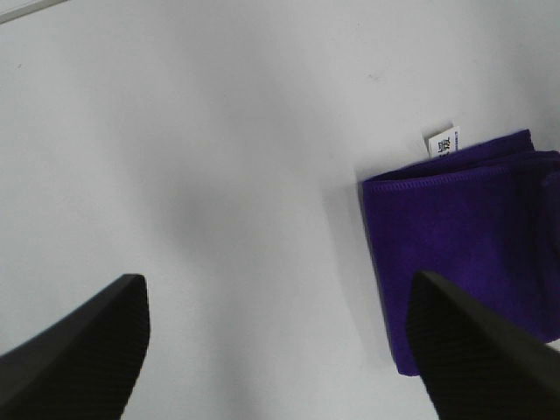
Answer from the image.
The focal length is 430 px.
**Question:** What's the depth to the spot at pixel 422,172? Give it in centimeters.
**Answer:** 31.0 centimeters

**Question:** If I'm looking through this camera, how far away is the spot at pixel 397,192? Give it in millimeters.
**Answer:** 304 millimeters

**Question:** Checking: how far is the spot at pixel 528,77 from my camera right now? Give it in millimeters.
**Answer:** 325 millimeters

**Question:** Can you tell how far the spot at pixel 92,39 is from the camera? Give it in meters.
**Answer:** 0.290 meters

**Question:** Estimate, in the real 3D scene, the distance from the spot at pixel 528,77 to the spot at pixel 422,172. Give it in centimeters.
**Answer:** 11.1 centimeters

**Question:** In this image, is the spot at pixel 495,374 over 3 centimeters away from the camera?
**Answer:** yes

